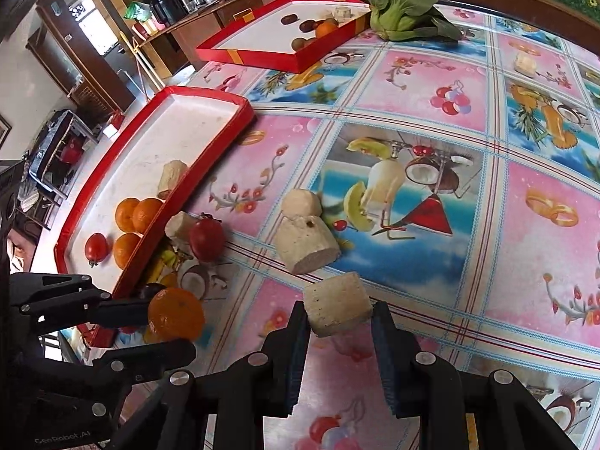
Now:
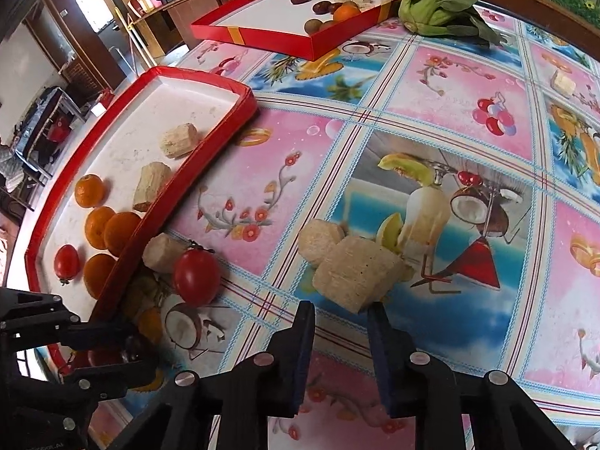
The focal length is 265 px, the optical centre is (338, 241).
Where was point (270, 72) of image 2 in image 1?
[265, 86]
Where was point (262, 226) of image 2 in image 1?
[258, 201]
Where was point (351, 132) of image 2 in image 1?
[327, 126]
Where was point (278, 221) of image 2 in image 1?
[270, 196]
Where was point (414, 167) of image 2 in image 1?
[375, 147]
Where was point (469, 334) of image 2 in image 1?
[425, 272]
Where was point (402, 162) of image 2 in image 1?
[366, 144]
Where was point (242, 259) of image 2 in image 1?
[243, 226]
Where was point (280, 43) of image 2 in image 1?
[272, 61]
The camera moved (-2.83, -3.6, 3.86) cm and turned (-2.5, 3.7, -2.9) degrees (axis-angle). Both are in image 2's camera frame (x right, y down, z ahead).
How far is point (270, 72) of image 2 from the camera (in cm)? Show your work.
Match in image 1: (265, 86)
Lens distortion: too large to triangulate
Depth ≈ 22.5 cm
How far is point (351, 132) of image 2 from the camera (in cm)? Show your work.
Match in image 1: (327, 126)
Lens distortion: too large to triangulate
Depth ≈ 18.0 cm
